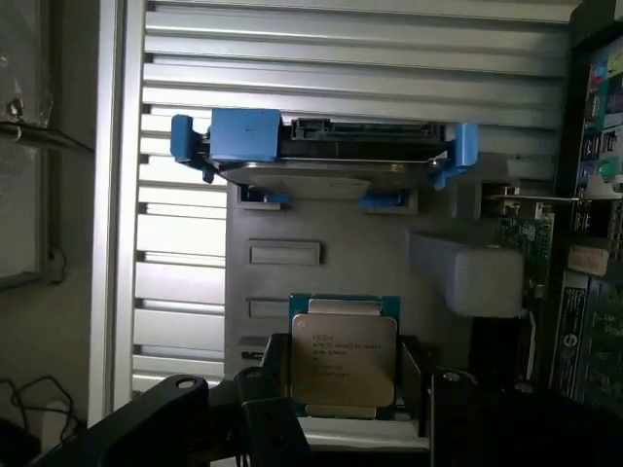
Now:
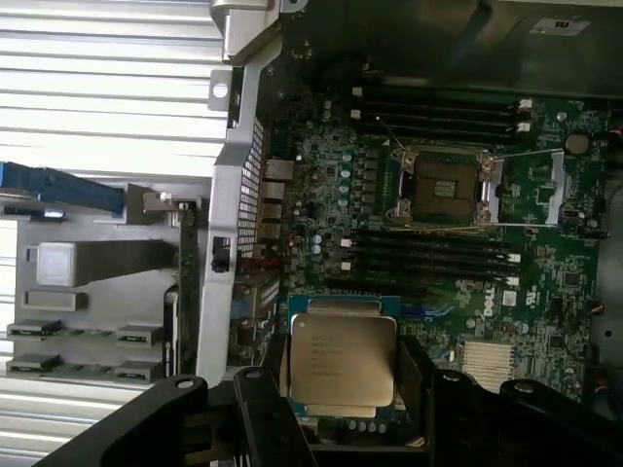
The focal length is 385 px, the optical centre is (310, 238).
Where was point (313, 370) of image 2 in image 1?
moved
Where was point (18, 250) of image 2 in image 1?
[232, 249]
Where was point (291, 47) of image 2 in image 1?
out of view
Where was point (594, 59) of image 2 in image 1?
out of view
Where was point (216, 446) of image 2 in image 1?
on the gripper
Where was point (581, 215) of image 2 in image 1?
out of view
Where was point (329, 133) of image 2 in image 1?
out of view
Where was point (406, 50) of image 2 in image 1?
out of view
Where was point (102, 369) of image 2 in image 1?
hidden
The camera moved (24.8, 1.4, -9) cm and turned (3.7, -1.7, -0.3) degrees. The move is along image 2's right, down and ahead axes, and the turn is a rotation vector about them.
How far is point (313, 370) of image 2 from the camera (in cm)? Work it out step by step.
Match in image 1: it moved, so can't triangulate
Depth by eye ≈ 13.8 cm
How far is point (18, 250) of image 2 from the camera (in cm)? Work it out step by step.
Match in image 1: (232, 249)
Lens distortion: small
Corrected for the turn = (232, 249) rotated by (-3.7, 1.7, 0.3) degrees = (243, 273)
Shift in x = 243 − 18 = 225 px
Pixels from centre = 243 − 310 = -67 px
Depth = (focal length × move right − pixels from centre × move ahead) ÷ shift = (385 × 24.8 − (-67) × (-9)) ÷ 225 = (9548 − 603) ÷ 225 = 8945 ÷ 225 = 39.8 cm
